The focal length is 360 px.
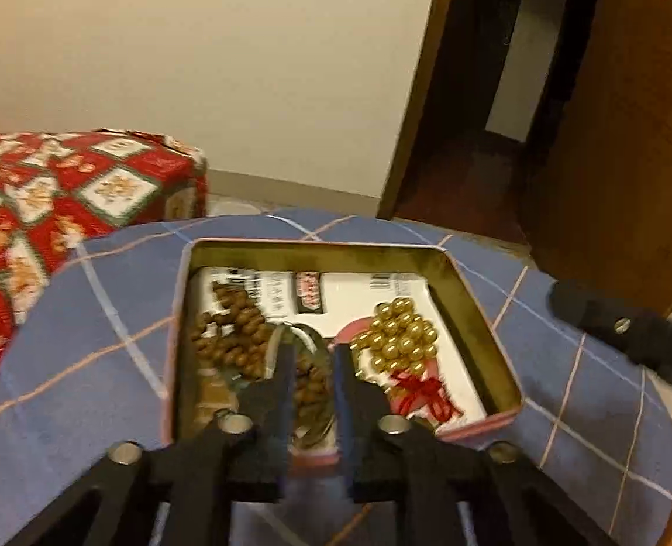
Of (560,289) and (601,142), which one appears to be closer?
(560,289)

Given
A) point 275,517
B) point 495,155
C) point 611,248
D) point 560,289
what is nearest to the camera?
point 560,289

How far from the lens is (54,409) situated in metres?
0.15

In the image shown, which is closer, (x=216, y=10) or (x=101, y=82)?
(x=216, y=10)

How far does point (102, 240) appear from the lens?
10.24 inches

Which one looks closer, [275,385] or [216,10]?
[275,385]

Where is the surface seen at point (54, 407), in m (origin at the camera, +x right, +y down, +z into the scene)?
(-0.166, 0.083, 0.155)

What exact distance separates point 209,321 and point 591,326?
0.19 m

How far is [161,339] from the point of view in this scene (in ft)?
0.72

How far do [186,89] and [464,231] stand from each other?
1.33 metres

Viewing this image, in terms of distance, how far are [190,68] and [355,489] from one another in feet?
4.53

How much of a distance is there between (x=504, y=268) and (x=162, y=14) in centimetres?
132.9

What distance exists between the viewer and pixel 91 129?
3.904 ft

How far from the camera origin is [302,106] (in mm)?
1197

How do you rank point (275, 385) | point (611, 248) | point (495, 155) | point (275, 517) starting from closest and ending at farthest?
point (275, 385)
point (275, 517)
point (611, 248)
point (495, 155)

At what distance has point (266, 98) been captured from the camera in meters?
1.17

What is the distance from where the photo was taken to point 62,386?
0.547ft

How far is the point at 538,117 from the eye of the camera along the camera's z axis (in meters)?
2.56

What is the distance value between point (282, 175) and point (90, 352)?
127.9 centimetres

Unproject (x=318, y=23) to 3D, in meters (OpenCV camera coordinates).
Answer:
(-0.044, -0.828, 0.992)

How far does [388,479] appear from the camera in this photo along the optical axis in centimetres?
6.4

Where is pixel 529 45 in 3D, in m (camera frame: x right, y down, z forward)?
(1.611, -1.808, 2.180)

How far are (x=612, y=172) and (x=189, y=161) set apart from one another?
1394mm
